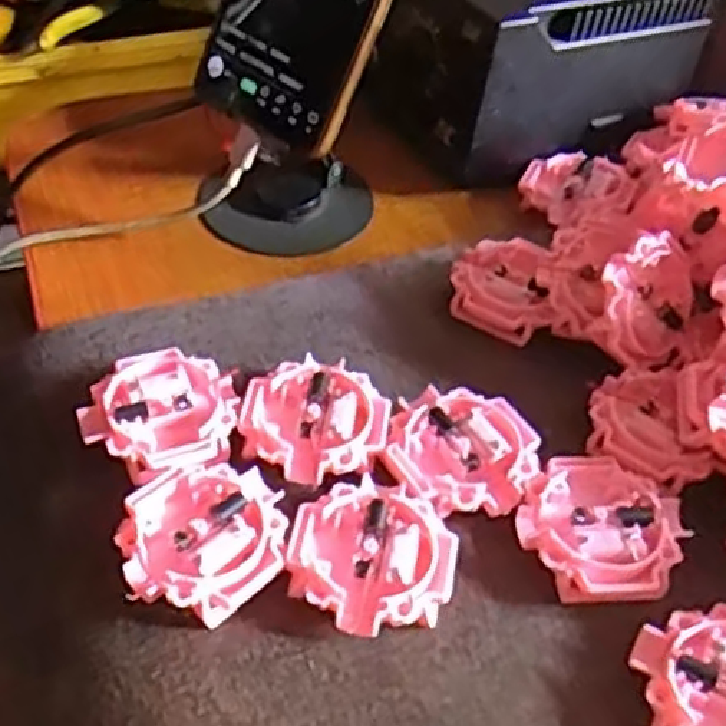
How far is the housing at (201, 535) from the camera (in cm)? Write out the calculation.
Endpoints: (113, 541), (285, 541)
Real size ≈ 5.6 cm
Apparent size = 285 - 113 = 172 px
Focal length ≈ 950 px
Depth = focal length × real size / apparent size = 950 × 5.6 / 172 = 30.9 cm
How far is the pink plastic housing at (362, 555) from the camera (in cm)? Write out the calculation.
Endpoints: (286, 555), (458, 555)
Real size ≈ 5.6 cm
Apparent size = 458 - 286 = 172 px
Depth = focal length × real size / apparent size = 950 × 5.6 / 172 = 30.9 cm
